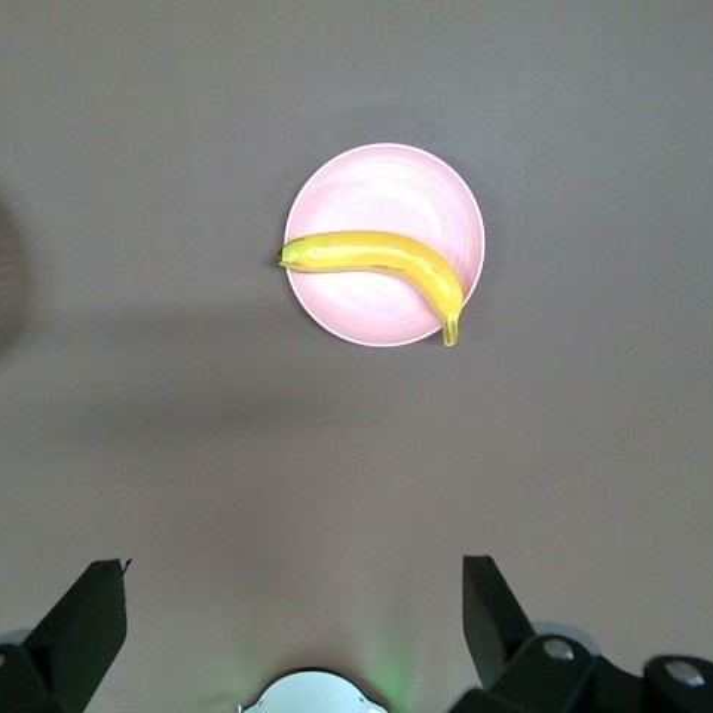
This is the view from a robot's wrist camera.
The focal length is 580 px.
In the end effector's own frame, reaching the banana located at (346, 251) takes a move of 2.9 cm right, 11.6 cm up and 40.0 cm forward.
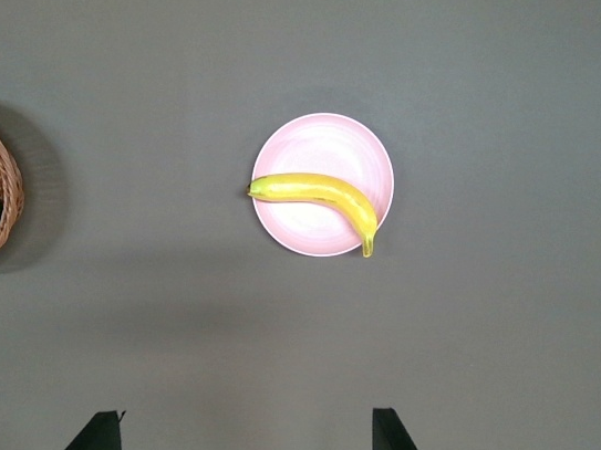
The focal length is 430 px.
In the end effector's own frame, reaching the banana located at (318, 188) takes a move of 7.3 cm right, 10.9 cm up and 43.0 cm forward.
